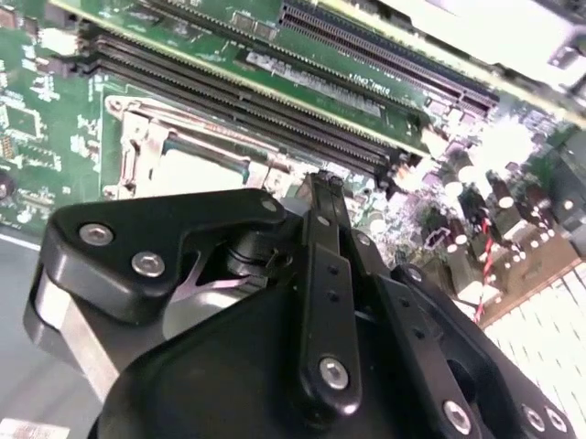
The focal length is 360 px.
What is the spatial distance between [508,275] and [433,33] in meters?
0.157

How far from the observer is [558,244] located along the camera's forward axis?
0.165 m

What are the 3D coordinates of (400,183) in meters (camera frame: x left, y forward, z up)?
(-0.047, 0.157, 0.015)

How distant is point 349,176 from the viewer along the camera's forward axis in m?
0.179

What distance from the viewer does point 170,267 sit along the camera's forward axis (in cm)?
7.5

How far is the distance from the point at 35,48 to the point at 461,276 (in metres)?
0.227

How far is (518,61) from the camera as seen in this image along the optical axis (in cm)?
7.2

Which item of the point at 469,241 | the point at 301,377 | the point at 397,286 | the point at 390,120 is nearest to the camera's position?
the point at 301,377

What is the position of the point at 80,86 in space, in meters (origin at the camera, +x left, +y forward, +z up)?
(0.095, 0.161, 0.059)

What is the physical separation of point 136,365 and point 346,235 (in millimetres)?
82

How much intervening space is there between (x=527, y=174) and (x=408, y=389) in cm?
14.3

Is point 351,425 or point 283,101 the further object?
point 283,101

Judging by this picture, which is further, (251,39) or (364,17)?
(251,39)

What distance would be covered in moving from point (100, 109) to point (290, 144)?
9.1cm

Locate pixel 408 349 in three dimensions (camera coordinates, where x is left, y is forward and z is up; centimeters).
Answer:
(-2.4, 7.5, -2.8)

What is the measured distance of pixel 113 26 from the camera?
0.111m

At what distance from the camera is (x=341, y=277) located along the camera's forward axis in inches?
3.57

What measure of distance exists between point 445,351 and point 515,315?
102 millimetres

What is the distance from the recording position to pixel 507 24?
6.8cm

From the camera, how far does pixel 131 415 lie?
0.165 feet

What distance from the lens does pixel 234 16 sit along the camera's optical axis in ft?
0.446

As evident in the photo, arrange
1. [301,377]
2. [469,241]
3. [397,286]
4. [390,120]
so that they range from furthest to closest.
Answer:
[469,241], [390,120], [397,286], [301,377]

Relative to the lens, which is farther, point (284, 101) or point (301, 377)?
point (284, 101)
